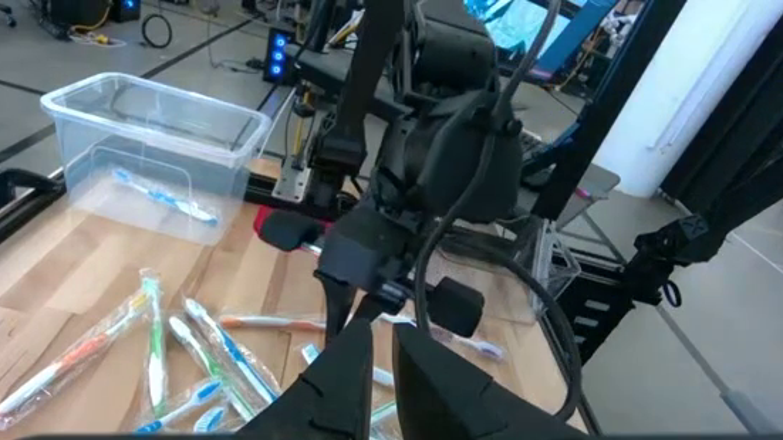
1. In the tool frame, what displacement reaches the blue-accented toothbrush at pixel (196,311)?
left: 6.8 inches, then down: 6.9 inches, then forward: 14.3 inches
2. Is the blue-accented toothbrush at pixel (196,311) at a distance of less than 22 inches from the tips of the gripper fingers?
yes
